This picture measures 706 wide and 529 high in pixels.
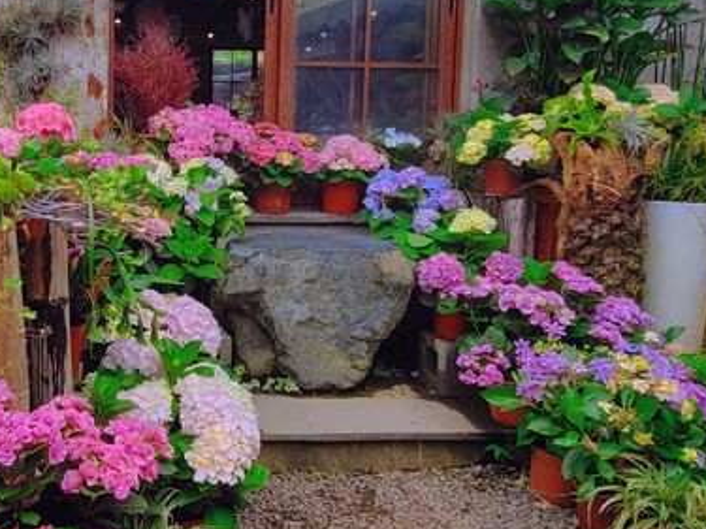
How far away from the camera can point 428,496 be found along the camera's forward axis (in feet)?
8.02

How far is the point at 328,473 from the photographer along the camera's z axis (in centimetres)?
247

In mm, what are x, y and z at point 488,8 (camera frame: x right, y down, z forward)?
(585, -1224, 3554)

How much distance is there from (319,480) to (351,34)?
2153mm

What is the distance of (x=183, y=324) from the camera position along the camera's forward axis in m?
2.20

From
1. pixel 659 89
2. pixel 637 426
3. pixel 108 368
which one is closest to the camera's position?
pixel 108 368

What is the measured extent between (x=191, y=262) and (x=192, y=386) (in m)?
0.75

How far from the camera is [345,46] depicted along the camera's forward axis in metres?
3.55

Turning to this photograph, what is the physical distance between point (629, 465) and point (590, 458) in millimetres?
91

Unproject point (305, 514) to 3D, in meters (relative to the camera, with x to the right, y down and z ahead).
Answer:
(-0.18, 0.73, 2.22)

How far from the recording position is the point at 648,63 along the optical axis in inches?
137

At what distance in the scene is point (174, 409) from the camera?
6.00ft

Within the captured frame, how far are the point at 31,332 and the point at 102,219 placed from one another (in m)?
0.32

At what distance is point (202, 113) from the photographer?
314 centimetres

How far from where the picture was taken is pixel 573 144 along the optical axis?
2996 mm

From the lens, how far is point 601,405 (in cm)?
234

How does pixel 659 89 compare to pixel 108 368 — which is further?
pixel 659 89

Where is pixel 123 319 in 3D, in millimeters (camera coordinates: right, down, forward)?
(-626, 154, 1845)

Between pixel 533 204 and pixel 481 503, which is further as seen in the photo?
pixel 533 204

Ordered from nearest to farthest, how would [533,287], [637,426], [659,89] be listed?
[637,426], [533,287], [659,89]

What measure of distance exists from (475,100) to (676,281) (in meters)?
1.14

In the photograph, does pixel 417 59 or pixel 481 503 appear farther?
pixel 417 59

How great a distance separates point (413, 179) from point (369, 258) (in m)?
0.58
